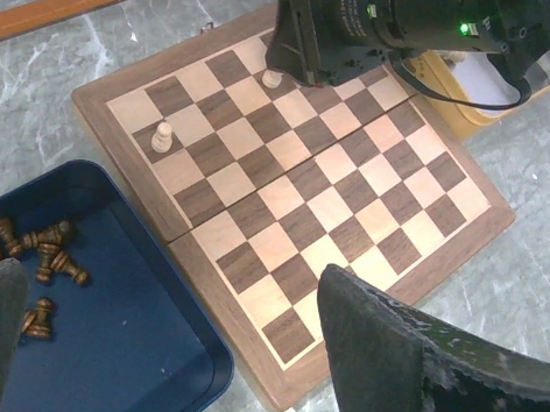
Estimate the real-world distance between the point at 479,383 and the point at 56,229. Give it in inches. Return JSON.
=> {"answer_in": 12.9}
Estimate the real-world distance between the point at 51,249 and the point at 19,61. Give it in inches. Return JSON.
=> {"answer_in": 6.8}
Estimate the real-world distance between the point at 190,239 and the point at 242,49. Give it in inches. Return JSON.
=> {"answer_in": 7.2}
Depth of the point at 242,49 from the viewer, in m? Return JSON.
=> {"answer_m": 0.447}
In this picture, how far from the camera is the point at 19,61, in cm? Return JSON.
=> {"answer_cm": 39.2}
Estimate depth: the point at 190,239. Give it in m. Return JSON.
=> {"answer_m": 0.370}
